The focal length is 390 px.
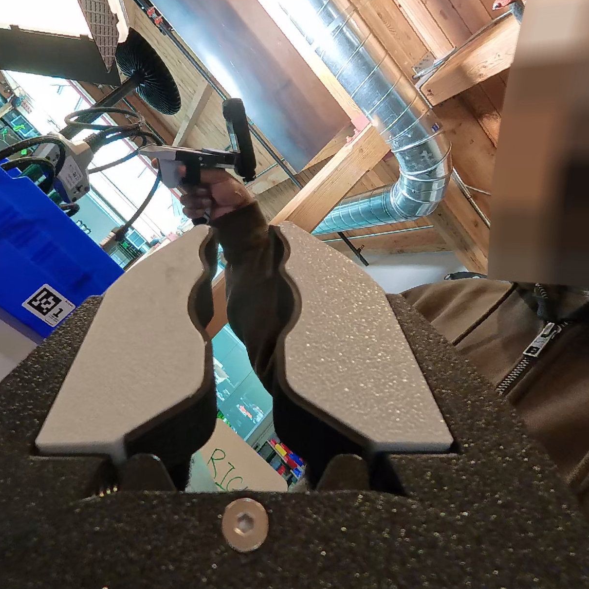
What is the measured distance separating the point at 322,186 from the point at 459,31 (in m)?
1.16

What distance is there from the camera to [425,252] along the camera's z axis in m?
3.62

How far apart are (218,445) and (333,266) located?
900 mm

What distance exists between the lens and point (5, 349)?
10.91 inches

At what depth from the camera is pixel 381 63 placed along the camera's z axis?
180.8 centimetres

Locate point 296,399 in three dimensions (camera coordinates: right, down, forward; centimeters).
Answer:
(0.0, 1.8, 7.2)

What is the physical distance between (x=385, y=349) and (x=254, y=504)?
0.04 metres

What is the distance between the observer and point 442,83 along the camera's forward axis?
209.5cm

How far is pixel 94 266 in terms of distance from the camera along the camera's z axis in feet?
1.21

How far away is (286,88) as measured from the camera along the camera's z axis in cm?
227.1

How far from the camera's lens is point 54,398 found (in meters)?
0.07

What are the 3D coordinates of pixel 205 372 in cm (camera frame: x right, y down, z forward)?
(-1.7, 1.5, 7.5)

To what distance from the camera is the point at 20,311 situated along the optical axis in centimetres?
34.7

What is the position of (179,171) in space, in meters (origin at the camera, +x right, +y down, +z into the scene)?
(-0.174, -0.186, 0.558)

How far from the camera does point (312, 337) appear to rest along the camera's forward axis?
8.5cm
